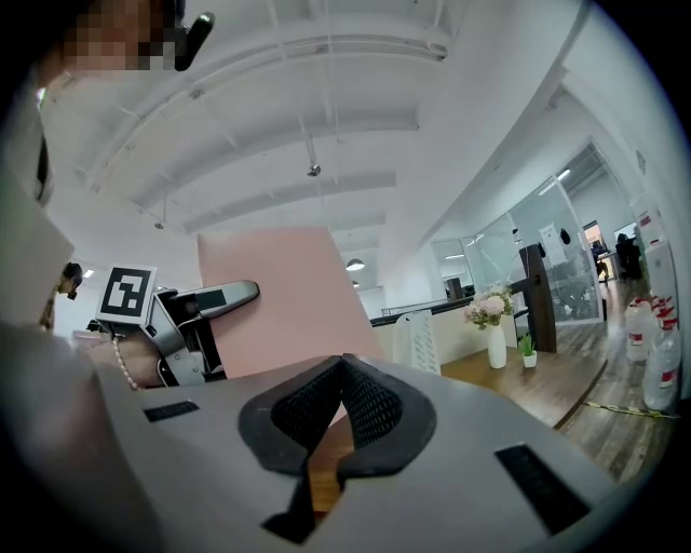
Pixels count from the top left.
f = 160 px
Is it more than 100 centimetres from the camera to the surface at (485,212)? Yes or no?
yes
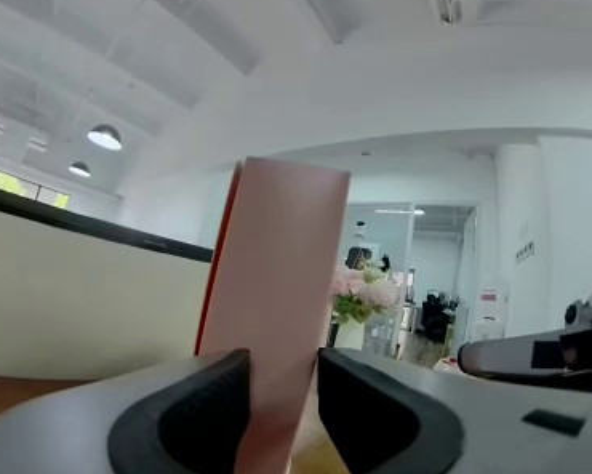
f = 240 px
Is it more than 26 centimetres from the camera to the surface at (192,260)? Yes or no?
yes
